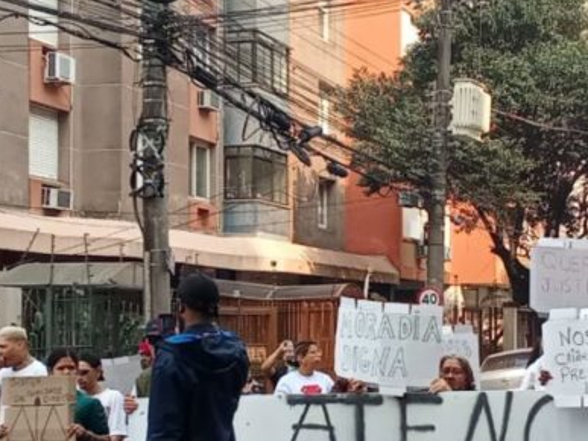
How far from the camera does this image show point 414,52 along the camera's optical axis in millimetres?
36180

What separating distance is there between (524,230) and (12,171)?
15430 millimetres

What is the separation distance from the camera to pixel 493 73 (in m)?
34.4

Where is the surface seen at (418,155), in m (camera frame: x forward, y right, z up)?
(34.15, 3.03, 1.56)

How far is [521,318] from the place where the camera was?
4847 centimetres

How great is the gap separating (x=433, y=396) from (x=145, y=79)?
8.72 m

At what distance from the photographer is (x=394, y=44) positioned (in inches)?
1670

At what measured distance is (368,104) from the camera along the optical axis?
119 feet

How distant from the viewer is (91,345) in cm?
1956

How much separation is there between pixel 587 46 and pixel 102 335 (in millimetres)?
18684

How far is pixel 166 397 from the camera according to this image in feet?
21.1

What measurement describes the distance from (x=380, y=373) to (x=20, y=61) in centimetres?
1868

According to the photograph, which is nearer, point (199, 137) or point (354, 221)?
point (199, 137)

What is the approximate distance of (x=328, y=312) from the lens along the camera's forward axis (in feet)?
85.1

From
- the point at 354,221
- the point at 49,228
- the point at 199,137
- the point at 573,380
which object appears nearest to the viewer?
the point at 573,380

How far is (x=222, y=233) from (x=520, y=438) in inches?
991

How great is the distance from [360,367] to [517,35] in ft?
92.4

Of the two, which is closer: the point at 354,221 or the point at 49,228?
the point at 49,228

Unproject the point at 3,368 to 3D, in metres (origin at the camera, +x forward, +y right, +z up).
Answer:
(9.68, -1.99, -1.02)

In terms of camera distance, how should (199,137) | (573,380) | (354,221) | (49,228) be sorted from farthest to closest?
(354,221)
(199,137)
(49,228)
(573,380)

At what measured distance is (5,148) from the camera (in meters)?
25.2

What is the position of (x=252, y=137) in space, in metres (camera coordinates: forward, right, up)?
(33.00, -0.95, 1.92)

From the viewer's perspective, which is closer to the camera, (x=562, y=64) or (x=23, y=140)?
(x=23, y=140)
